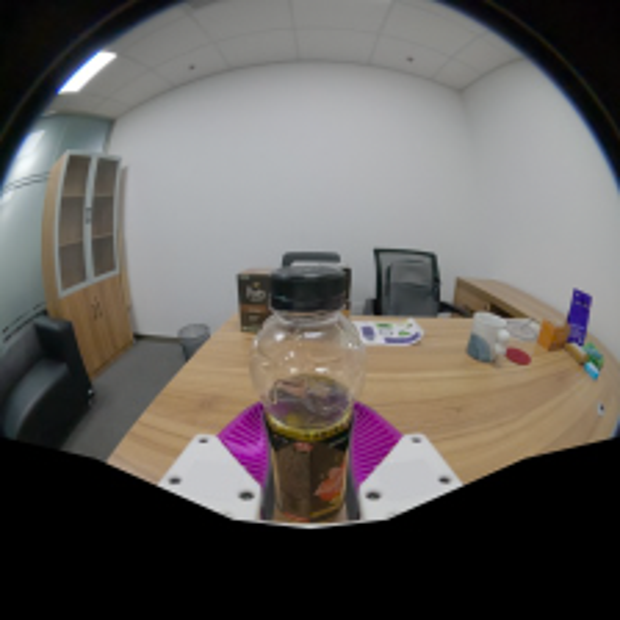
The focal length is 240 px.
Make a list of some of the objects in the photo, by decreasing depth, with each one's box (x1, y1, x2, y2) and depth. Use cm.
gray trash can: [177, 324, 210, 360], 181.1 cm
black mesh office chair: [365, 249, 468, 316], 124.3 cm
wooden cabinet: [454, 277, 565, 321], 90.5 cm
dark brown box: [238, 268, 271, 332], 54.9 cm
white mug: [468, 313, 509, 363], 41.5 cm

